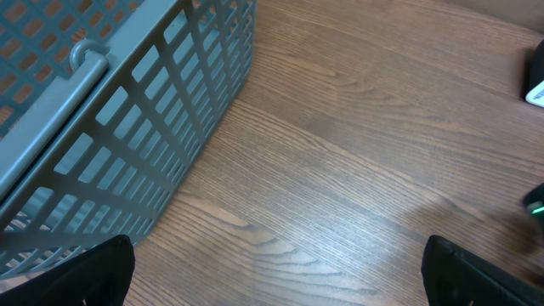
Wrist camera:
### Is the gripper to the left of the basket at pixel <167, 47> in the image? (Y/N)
N

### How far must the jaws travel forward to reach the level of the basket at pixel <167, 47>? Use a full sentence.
Depth-wise, along the approach, the basket at pixel <167, 47> lies in front of the fingers by 5.4 inches.

